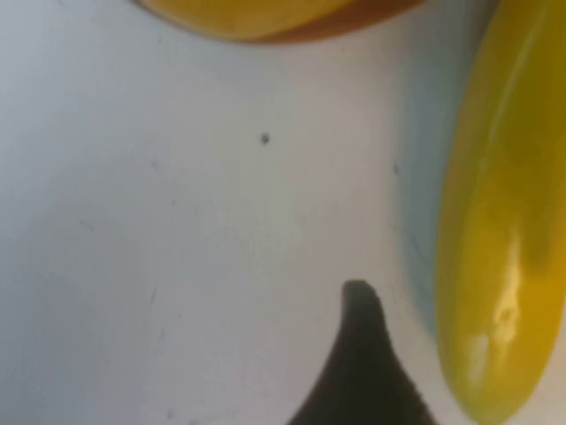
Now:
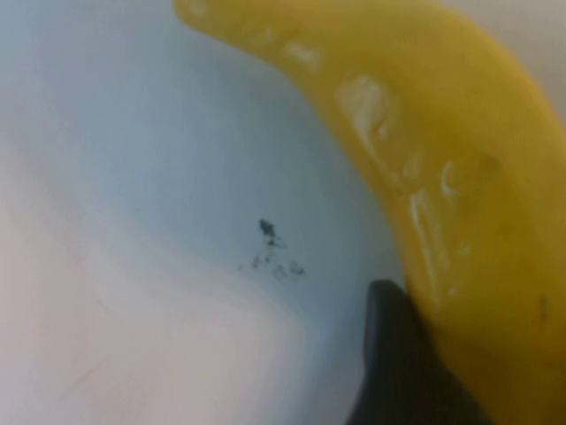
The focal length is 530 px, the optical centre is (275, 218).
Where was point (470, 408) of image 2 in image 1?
on the gripper
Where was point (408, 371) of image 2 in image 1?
on the gripper
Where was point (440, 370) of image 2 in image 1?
on the gripper
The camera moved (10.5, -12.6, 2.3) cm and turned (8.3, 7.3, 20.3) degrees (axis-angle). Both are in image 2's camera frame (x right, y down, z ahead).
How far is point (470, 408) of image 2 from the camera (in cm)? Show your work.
Same point in image 1: it moves with the camera, so can't triangulate
Depth ≈ 6.8 cm
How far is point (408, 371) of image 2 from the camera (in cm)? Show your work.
Same point in image 1: it moves with the camera, so can't triangulate
Depth ≈ 7.8 cm
